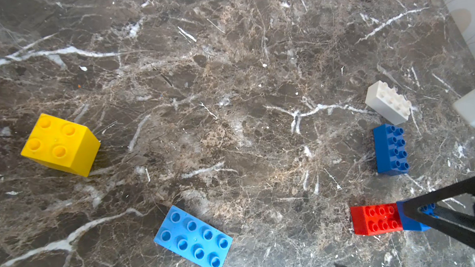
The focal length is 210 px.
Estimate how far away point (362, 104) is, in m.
0.32
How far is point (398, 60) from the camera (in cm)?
36.9
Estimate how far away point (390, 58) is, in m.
0.36
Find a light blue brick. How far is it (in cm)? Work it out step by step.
Pixel: (193, 240)
Opposite edges: (162, 222), (226, 257)
Apparent size = sqrt((226 - 162)**2 + (257 - 222)**2) = 73 px
True size ~ 6.3 cm
Distance from the camera = focal length * true size / apparent size = 210 * 6.3 / 73 = 18.1 cm
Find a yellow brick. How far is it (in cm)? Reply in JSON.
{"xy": [59, 143], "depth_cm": 15.0}
